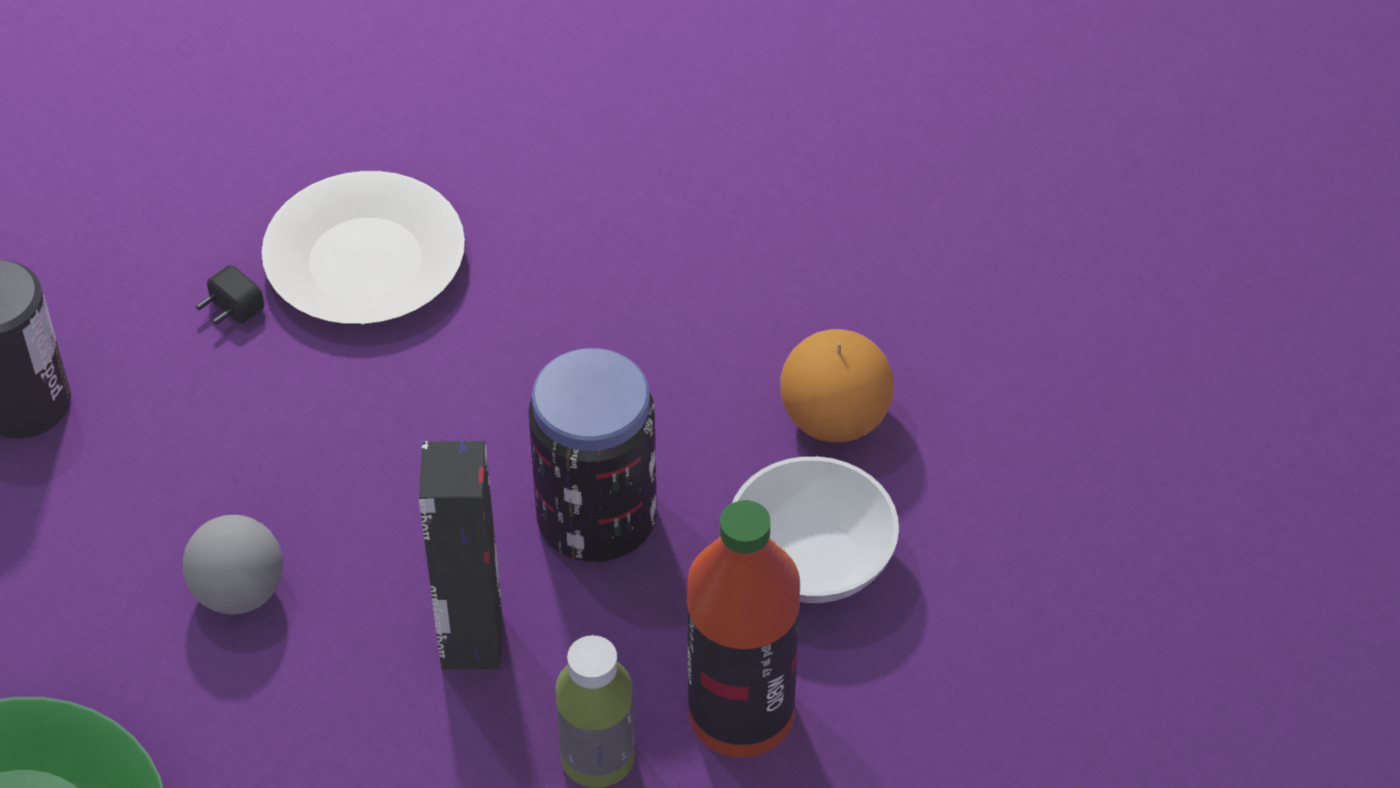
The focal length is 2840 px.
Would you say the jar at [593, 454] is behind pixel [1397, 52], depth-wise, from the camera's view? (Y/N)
N

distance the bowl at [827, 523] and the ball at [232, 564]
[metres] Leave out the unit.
0.40

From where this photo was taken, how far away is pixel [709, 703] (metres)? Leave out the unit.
1.79

